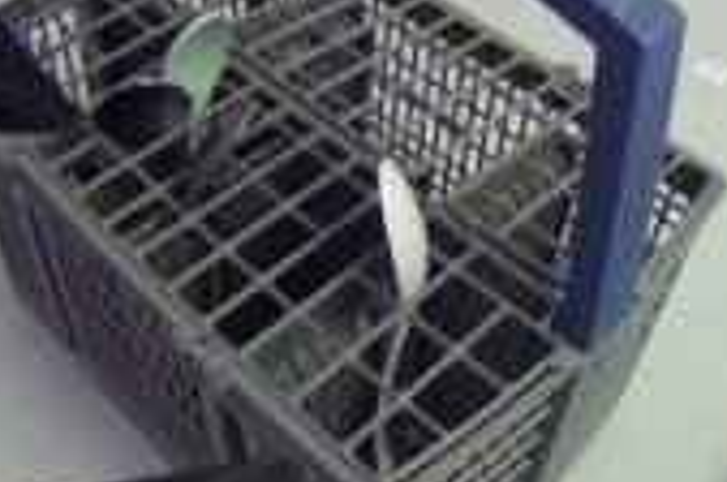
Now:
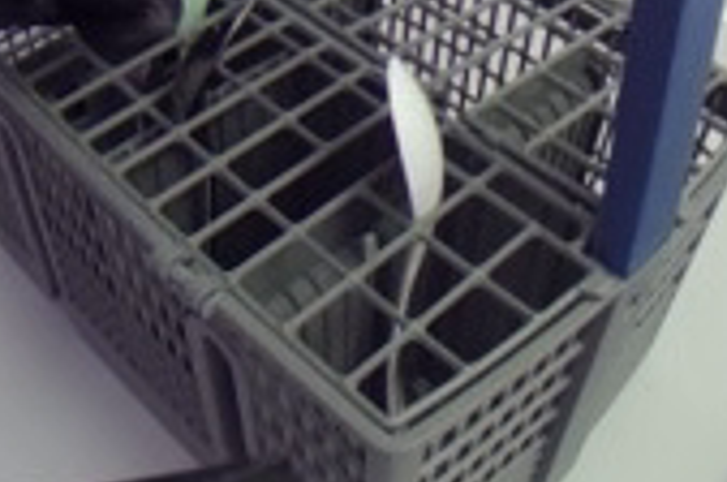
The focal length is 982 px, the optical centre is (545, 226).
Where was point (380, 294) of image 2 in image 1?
[371, 368]
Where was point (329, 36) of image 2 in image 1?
[324, 125]
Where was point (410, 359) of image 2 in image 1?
[397, 426]
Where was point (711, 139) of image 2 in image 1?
[671, 216]
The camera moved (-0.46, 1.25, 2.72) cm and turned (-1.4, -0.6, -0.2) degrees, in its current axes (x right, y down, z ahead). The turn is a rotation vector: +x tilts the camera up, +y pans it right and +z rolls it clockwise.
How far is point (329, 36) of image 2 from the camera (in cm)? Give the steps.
Match in image 1: (324, 125)
Lens distortion: too large to triangulate
Depth by eye ≈ 24.2 cm
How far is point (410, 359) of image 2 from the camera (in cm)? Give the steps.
Match in image 1: (397, 426)
Lens distortion: small
Corrected for the turn = (397, 426) rotated by (1.4, 0.6, 0.2) degrees = (408, 400)
Disparity in y = 400 - 359 = 41 px
Pixels from centre = 400 - 226 = 174 px
Depth = (focal length · move down - pixels from centre · move ahead) / disparity = (982 · 1.25 - 174 · 2.72) / 41 = (1227.5 - 473.28) / 41 = 754.22 / 41 = 18.4 cm
